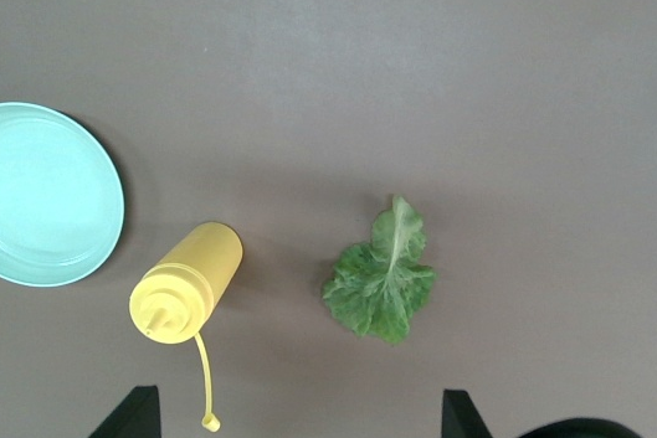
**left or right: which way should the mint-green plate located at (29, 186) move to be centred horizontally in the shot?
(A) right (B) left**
(A) right

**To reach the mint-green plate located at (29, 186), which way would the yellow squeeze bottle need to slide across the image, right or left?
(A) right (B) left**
(B) left

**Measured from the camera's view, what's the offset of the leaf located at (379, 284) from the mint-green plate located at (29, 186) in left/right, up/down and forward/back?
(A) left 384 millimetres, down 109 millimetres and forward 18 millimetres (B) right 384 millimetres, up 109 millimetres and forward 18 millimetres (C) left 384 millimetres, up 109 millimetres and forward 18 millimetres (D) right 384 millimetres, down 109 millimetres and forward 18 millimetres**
(D) right 384 millimetres, down 109 millimetres and forward 18 millimetres

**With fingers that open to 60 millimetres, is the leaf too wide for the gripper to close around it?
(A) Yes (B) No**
(A) Yes

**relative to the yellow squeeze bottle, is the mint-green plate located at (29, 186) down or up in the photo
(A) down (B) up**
(B) up

